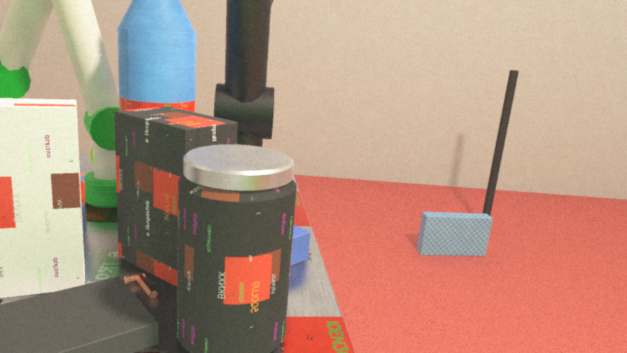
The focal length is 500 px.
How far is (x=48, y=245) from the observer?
1.435 ft

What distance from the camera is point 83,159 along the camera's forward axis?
86.4 cm

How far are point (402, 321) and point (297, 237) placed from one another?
1628 mm

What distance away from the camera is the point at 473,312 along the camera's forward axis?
214.6 centimetres

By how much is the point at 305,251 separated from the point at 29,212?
0.895ft

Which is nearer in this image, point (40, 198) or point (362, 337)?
point (40, 198)

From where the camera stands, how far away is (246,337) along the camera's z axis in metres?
0.366

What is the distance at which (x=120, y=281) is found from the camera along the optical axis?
44.0 centimetres

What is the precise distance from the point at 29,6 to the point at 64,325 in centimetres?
41.1

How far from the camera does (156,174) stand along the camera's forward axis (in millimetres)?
464

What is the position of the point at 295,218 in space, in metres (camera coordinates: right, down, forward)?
(-0.025, 0.057, 0.680)

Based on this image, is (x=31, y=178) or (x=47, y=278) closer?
(x=31, y=178)

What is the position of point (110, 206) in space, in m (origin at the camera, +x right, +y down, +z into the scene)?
(-0.270, 0.040, 0.658)

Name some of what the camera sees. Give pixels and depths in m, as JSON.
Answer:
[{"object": "jar", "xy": [234, 248], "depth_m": 0.343}, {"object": "hex key", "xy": [142, 282], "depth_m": 0.469}]

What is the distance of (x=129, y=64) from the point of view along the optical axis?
0.551 meters

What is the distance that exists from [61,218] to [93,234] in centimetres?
14.7

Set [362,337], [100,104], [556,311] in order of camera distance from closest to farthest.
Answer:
[100,104]
[362,337]
[556,311]

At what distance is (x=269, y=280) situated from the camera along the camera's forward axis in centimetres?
36.2
